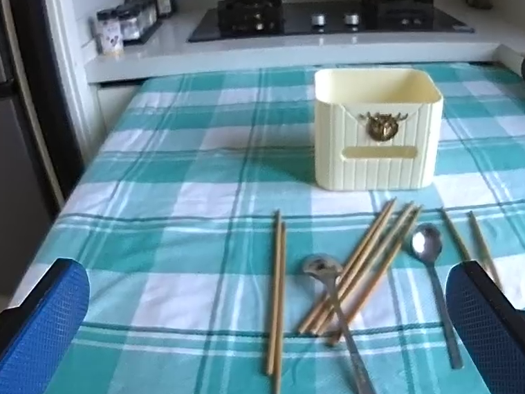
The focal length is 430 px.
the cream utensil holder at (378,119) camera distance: 19.4 in
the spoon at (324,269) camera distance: 16.8 in
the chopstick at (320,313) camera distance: 14.8 in
